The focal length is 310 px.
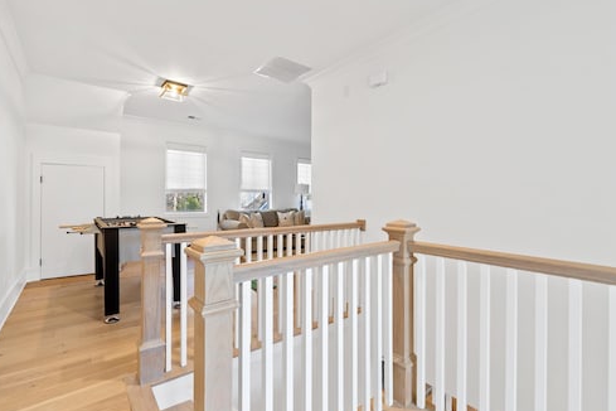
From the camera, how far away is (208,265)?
99 cm

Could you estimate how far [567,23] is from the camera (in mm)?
1945

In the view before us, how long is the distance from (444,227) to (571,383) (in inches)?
55.7

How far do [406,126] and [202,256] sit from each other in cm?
236

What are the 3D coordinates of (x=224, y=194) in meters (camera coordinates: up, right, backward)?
(0.24, -1.79, -6.52)

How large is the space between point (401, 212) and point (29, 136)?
4.52 meters

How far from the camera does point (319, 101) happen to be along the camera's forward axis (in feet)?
12.2

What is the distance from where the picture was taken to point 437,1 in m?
2.35

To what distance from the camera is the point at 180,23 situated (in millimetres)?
2472

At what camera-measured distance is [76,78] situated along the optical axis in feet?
11.3

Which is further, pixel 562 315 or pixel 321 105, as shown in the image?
pixel 321 105

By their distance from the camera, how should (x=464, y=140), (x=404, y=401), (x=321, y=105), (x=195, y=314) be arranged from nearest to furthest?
(x=195, y=314) → (x=404, y=401) → (x=464, y=140) → (x=321, y=105)

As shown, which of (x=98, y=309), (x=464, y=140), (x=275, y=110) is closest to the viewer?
(x=464, y=140)

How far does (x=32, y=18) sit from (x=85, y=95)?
1.55 meters

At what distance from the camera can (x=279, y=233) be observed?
255 centimetres

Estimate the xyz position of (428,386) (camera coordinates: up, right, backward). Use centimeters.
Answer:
(-144, 95, -262)

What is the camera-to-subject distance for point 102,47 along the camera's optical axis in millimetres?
2779

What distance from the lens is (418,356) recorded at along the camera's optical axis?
170 cm

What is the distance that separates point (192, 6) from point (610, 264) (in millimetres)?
3178

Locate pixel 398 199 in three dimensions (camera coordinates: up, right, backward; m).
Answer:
(0.06, 0.81, -2.89)

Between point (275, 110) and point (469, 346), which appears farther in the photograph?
point (275, 110)

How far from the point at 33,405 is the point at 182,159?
16.0 ft

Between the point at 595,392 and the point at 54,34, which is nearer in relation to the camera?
the point at 595,392
